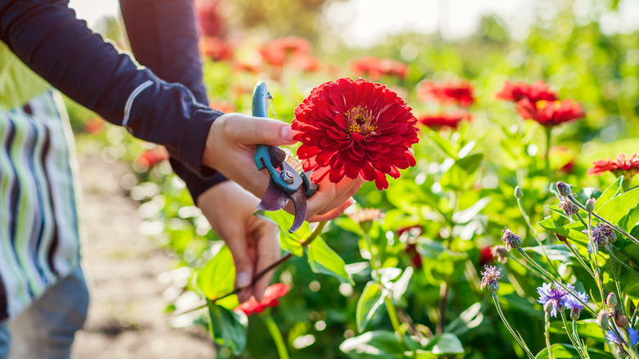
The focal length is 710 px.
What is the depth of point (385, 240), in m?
1.065
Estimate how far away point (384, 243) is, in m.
1.067
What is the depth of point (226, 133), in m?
0.757
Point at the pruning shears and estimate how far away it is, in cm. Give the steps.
Location: (281, 170)
Opposite edges: (255, 86), (299, 227)
Apparent span = sqrt((299 - 255)**2 + (227 - 86)**2) = 148 px
Real span ~ 15.5 cm
Depth = focal length * real span / apparent span = 710 * 15.5 / 148 = 74.4 cm
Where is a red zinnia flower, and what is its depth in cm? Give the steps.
Location: (355, 132)
Opposite edges: (292, 122), (417, 140)
Apparent span = sqrt((417 - 292)**2 + (140 - 122)**2) = 126 px
Real span ~ 12.6 cm
Depth = focal length * real span / apparent span = 710 * 12.6 / 126 = 71.0 cm
